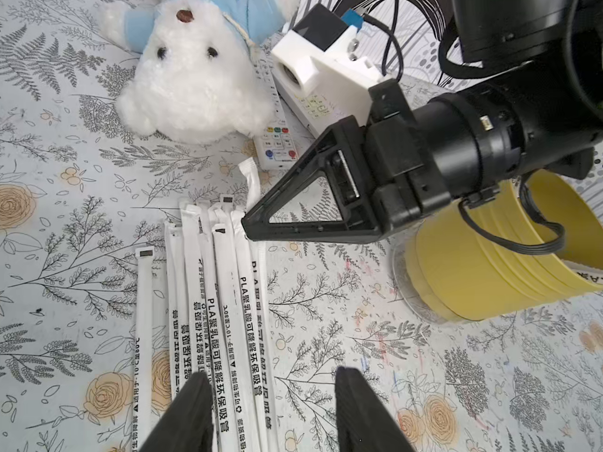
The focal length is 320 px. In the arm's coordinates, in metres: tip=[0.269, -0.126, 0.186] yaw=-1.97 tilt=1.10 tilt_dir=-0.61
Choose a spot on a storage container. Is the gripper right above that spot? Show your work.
Storage container: at (495, 271)
Going straight down, the gripper lands at: (180, 409)
Error right in the picture ≈ 0.231 m
Error up in the picture ≈ 0.092 m
Picture right, in the arm's axes = (cos(yaw), sin(yaw)) = (cos(-1.97), sin(-1.97)) = (-0.389, -0.921)
Picture up, in the arm's axes = (-sin(yaw), cos(yaw)) = (0.921, -0.389)
Move = error right × picture right + error up × picture up = 0.231 × (-0.389, -0.921) + 0.092 × (0.921, -0.389) = (-0.005, -0.249) m
Target = tip + move = (0.269, -0.126) + (-0.005, -0.249) = (0.264, -0.375) m
Distance to move = √((-0.005)² + (-0.249)²) = 0.249 m
Lined up (within 0.02 m)? 0.249 ≥ 0.02, so no
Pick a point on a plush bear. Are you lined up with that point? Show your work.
Plush bear: at (191, 82)
Going straight down, the gripper lands at: (180, 409)
Error right in the picture ≈ -0.039 m (measured parallel to the ground, though from here the point appears right of the landing spot)
Error up in the picture ≈ 0.228 m
Picture right, in the arm's axes = (cos(yaw), sin(yaw)) = (cos(-1.97), sin(-1.97)) = (-0.389, -0.921)
Picture up, in the arm's axes = (-sin(yaw), cos(yaw)) = (0.921, -0.389)
Move = error right × picture right + error up × picture up = -0.039 × (-0.389, -0.921) + 0.228 × (0.921, -0.389) = (0.225, -0.053) m
Target = tip + move = (0.269, -0.126) + (0.225, -0.053) = (0.494, -0.179) m
Distance to move = √(0.225² + (-0.053)²) = 0.231 m
Lined up (within 0.02 m)? 0.231 ≥ 0.02, so no
